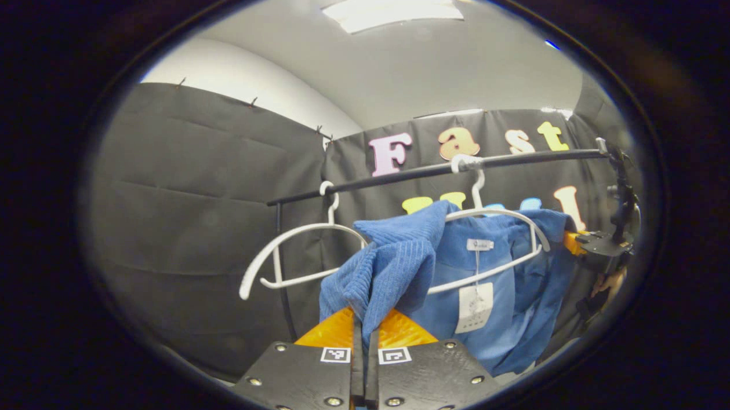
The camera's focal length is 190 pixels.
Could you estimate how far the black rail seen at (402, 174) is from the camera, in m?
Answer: Relative to the camera, the black rail seen at (402, 174) sits at a depth of 0.298 m.
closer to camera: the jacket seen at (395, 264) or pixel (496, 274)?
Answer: When the jacket seen at (395, 264) and pixel (496, 274) are compared by distance to the camera, the closer is the jacket seen at (395, 264).
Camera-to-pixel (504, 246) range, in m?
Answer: The z-distance from the camera to pixel (504, 246) is 0.223 m.
